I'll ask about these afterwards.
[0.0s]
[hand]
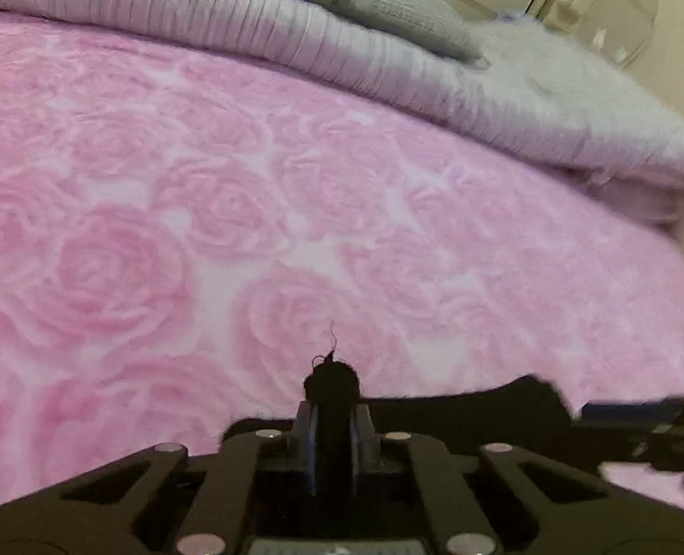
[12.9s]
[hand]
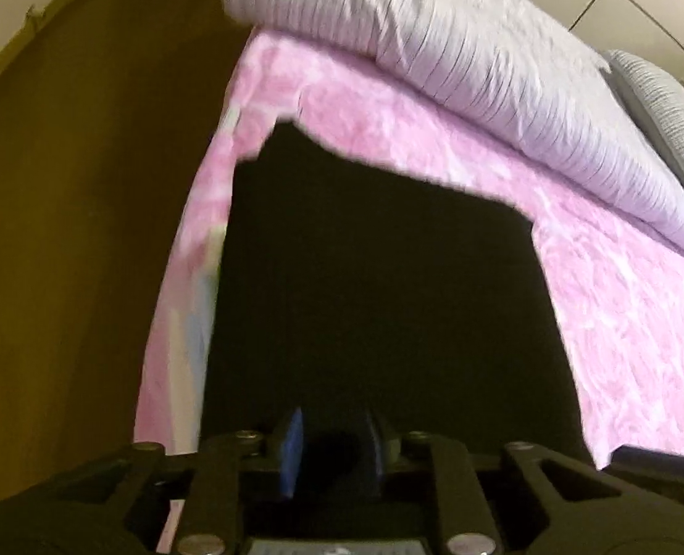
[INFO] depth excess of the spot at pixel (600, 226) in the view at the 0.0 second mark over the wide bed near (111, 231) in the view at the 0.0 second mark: 19.8 inches
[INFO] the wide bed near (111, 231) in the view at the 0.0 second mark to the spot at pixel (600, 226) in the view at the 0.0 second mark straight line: 32.3 inches
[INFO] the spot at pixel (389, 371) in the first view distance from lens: 11.6 inches
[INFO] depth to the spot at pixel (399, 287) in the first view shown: 14.5 inches
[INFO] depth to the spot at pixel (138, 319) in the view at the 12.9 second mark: 32.9 inches
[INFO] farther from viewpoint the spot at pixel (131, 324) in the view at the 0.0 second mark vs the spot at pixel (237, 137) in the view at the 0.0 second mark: the spot at pixel (237, 137) in the view at the 0.0 second mark
